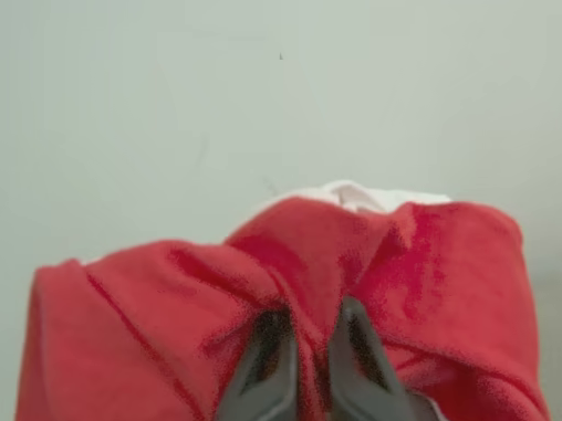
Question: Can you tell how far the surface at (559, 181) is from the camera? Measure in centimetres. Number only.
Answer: 112.9

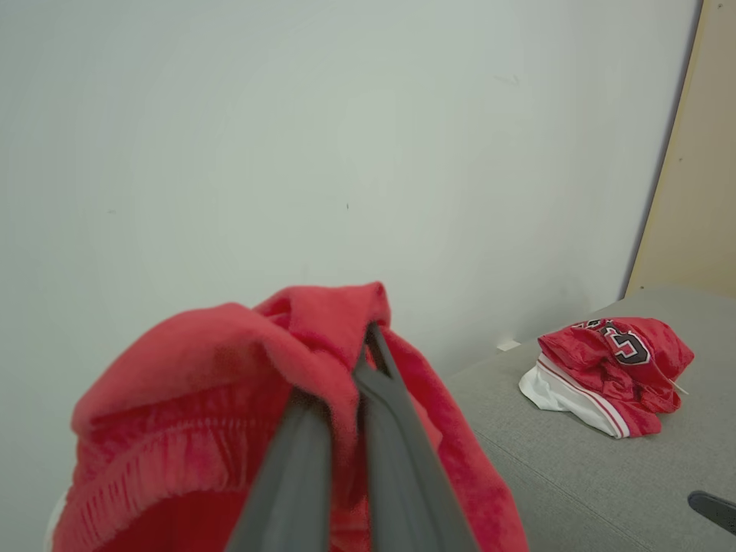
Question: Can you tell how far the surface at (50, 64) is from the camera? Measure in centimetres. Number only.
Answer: 37.5

